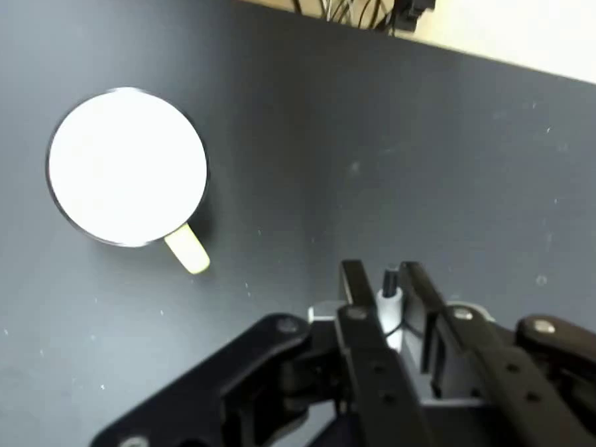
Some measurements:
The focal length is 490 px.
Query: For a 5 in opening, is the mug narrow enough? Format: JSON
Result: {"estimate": true}
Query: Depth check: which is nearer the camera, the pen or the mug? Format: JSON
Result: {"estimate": "pen"}
